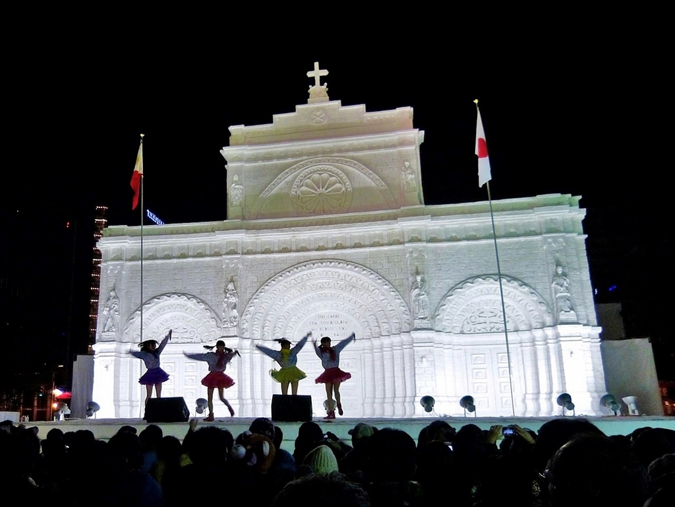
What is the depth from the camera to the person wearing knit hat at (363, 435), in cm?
669.9
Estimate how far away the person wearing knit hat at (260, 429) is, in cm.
630.5
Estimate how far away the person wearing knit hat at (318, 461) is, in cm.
491.8
